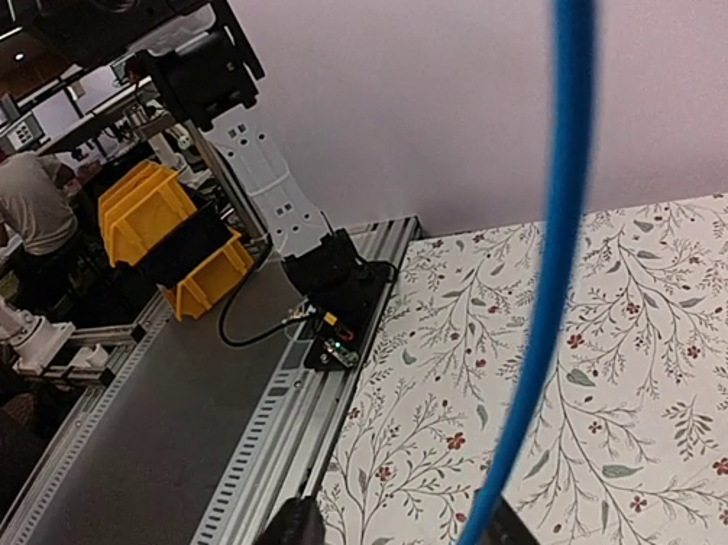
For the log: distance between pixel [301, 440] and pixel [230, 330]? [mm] ~290 millimetres.
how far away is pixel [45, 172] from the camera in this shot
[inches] ~95.4 inches.
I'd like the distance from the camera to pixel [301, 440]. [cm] ~53.1 centimetres.
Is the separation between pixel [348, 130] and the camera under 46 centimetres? No.
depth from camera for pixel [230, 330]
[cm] ~76.5 centimetres.
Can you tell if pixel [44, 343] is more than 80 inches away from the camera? No.
